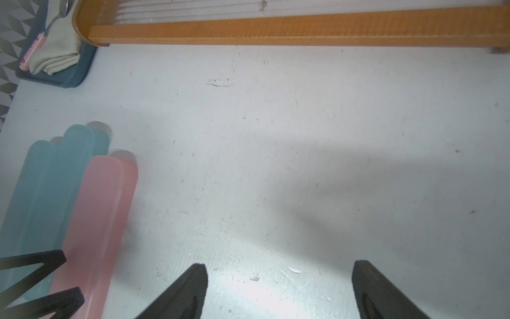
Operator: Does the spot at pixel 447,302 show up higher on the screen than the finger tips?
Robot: No.
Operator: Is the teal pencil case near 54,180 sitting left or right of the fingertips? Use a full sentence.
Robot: In this image, the teal pencil case near 54,180 sits on the gripper's left.
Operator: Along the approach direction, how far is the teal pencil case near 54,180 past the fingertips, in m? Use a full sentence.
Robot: The along-axis distance from the fingertips to the teal pencil case near 54,180 works out to 0.158 m.
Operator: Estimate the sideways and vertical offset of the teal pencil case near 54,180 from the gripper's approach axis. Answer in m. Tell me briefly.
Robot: The gripper should go 0.313 m left and 0.045 m down.
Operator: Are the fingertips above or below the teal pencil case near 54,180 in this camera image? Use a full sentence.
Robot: The fingertips appear below the teal pencil case near 54,180 in the camera image.
